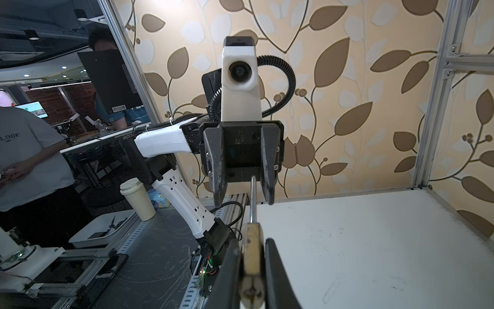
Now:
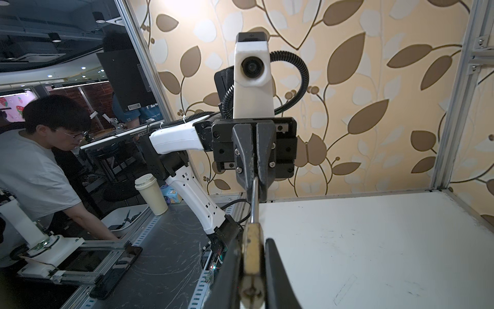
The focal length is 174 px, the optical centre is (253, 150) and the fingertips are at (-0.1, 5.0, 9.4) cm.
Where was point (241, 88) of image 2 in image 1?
[229, 92]
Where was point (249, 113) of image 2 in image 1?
[237, 116]
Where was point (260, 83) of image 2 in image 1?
[248, 87]
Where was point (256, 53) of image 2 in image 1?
[244, 57]
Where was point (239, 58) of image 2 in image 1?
[227, 62]
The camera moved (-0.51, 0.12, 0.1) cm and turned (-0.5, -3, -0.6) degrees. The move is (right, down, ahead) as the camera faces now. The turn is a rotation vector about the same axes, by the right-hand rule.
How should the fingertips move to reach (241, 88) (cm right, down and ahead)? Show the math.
In image 1: (229, 92)
Lens distortion: small
With the camera's turn undone = (229, 92) rotated by (0.5, 3, 0.6) degrees = (239, 90)
Disparity in x = 239 − 241 = -2 px, too small to triangulate
Depth by eye ≈ 18.1 cm
Right of the camera ≈ -1.2 cm
Down from the camera ≈ -6.1 cm
From the fingertips = (right, down, depth) − fingertips = (-1.2, -6.1, 18.1) − (-0.1, 5.0, 9.4) = (-1.1, -11.1, 8.7) cm
Between the fingers? no
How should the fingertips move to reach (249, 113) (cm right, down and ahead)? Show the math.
In image 1: (237, 116)
Lens distortion: small
With the camera's turn undone = (237, 116) rotated by (0.5, 3, 0.6) degrees = (246, 114)
Disparity in x = 246 − 249 = -3 px, too small to triangulate
Depth by eye ≈ 19.9 cm
Right of the camera ≈ -0.5 cm
Down from the camera ≈ -4.0 cm
From the fingertips = (right, down, depth) − fingertips = (-0.5, -4.0, 19.9) − (-0.1, 5.0, 9.4) = (-0.4, -9.0, 10.5) cm
Between the fingers? no
